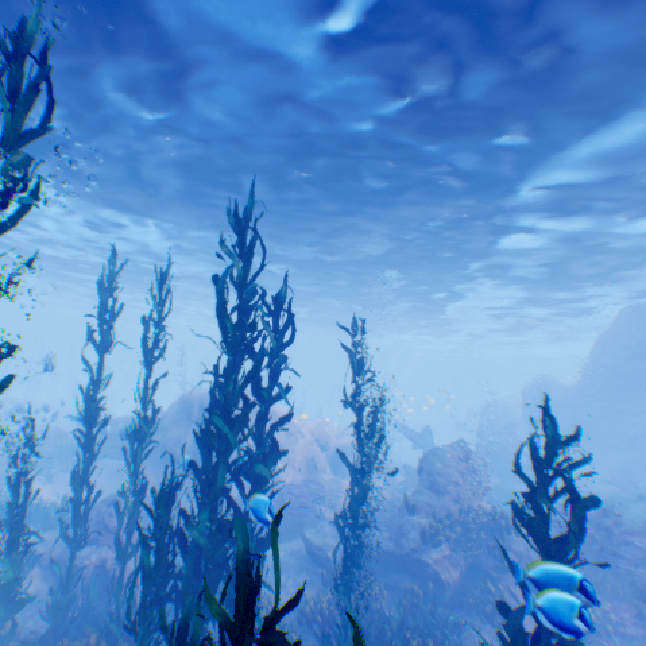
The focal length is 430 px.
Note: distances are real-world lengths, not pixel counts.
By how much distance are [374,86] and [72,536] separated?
11.6 metres

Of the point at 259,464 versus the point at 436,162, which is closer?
the point at 259,464

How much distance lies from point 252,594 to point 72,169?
53.4ft

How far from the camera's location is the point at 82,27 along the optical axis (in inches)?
328

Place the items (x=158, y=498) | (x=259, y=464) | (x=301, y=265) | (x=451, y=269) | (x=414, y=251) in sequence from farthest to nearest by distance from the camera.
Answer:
(x=301, y=265) > (x=451, y=269) > (x=414, y=251) > (x=259, y=464) > (x=158, y=498)

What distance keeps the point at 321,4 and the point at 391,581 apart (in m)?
13.4

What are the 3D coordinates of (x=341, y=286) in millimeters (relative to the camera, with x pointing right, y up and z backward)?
(1103, 2412, -29014)

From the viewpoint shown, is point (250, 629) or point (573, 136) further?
point (573, 136)

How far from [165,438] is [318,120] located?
13884 millimetres

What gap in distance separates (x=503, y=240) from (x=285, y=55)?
12.7 m

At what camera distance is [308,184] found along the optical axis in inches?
574

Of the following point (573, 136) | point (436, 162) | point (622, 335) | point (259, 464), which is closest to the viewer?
point (259, 464)

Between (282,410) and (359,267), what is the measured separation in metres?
8.97

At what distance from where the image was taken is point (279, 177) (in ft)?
46.7

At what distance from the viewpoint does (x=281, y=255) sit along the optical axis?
23060 mm

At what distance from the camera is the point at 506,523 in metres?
12.5

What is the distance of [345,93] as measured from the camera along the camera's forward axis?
9.99 metres

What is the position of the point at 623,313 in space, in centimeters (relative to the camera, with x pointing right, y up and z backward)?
(1741, 54, -2711)

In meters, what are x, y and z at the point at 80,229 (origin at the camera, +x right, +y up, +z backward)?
(-12.73, 4.85, -21.41)

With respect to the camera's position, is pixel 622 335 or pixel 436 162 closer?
pixel 436 162

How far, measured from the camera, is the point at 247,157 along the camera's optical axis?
1305 centimetres

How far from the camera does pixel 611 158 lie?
12.0 meters

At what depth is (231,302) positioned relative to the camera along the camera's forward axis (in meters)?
39.3
